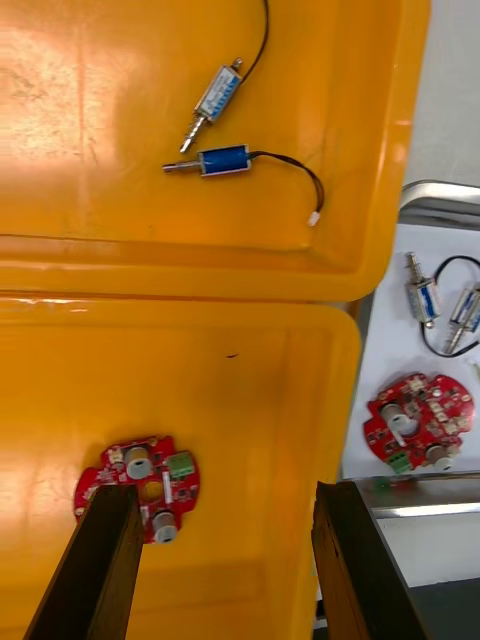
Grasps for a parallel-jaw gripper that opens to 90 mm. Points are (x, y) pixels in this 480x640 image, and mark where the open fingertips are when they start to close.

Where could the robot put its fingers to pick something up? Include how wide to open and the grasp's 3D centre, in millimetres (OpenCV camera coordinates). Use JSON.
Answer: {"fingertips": [[394, 295], [439, 277]], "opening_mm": 38, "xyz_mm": [138, -18, 291]}

